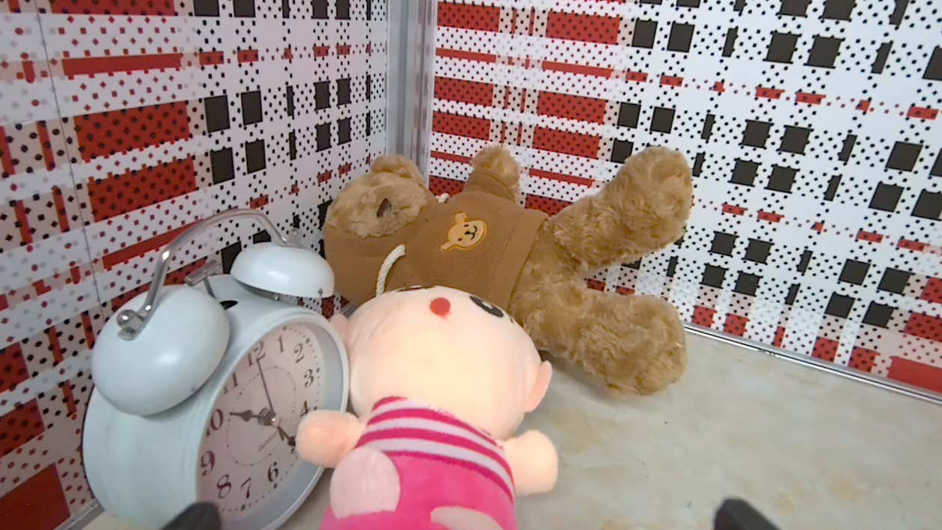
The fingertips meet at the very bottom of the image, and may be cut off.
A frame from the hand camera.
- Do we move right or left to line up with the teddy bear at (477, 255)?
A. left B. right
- B.
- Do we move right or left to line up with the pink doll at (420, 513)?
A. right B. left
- B.
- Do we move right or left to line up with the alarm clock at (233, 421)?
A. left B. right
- A.
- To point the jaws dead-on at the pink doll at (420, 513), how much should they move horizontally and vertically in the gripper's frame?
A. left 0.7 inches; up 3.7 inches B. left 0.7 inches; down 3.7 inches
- B.
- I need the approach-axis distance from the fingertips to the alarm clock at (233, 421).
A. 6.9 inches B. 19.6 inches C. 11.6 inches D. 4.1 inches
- D.
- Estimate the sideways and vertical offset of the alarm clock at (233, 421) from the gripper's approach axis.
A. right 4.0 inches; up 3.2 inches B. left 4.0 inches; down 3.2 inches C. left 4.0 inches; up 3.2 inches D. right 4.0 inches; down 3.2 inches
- B.
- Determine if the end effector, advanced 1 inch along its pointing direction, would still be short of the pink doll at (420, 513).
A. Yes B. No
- A.
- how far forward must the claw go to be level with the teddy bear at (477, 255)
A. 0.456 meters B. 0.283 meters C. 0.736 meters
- B.
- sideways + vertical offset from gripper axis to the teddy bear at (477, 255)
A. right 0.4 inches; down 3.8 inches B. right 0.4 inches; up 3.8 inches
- A.
